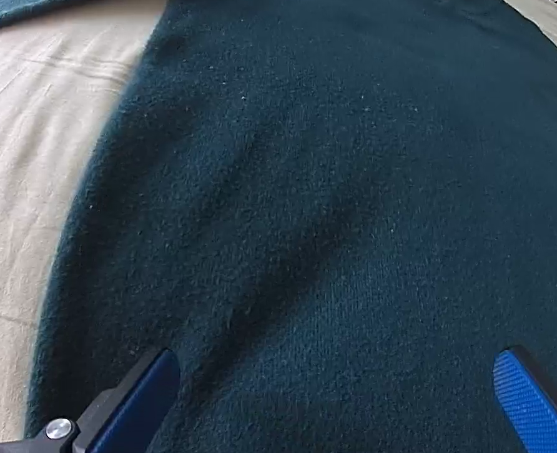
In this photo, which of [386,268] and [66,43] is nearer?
[386,268]

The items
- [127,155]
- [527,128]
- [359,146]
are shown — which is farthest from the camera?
[527,128]

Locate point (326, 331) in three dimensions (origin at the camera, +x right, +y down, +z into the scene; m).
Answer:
(0.017, 0.040, 0.140)

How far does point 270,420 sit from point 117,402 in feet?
0.198

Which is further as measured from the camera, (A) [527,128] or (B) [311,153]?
(A) [527,128]

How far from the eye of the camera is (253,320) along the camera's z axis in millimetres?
138

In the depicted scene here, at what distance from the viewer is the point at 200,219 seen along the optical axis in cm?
15.4

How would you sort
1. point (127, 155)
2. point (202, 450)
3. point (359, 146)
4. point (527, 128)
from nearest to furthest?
point (202, 450), point (127, 155), point (359, 146), point (527, 128)

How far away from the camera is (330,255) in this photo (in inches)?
6.17

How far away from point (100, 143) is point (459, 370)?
0.606ft

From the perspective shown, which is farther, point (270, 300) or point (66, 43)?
point (66, 43)

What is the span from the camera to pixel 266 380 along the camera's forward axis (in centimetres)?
12.8

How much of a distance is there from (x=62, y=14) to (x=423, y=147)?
25.8cm

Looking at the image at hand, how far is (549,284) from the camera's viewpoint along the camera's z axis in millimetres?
165

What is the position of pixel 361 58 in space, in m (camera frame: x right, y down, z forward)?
(0.052, -0.111, 0.232)

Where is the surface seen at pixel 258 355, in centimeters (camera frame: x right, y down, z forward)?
(-0.8, 4.6, 13.2)

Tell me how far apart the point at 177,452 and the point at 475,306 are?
0.451ft

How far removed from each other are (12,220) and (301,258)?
0.422 ft

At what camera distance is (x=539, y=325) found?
151 millimetres

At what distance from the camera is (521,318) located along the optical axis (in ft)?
0.501

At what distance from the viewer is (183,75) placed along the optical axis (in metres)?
0.192

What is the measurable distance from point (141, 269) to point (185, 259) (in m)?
0.018

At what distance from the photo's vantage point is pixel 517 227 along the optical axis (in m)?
0.182
